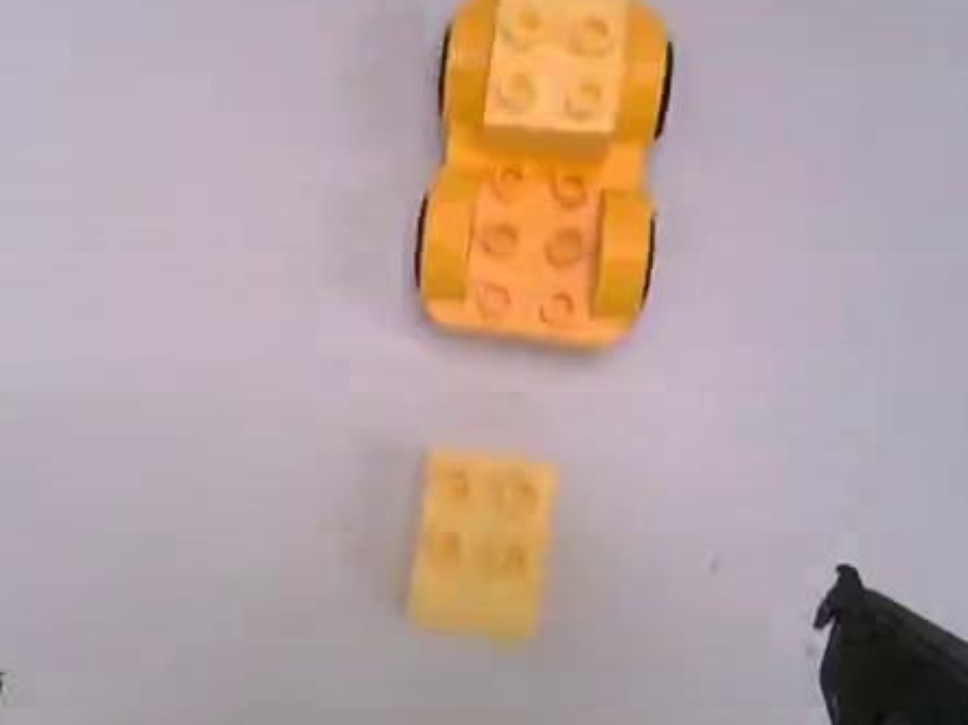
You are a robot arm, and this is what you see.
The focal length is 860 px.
Distance from the claw tips to the loose yellow brick at (478, 546) is estimated at 11.8cm.
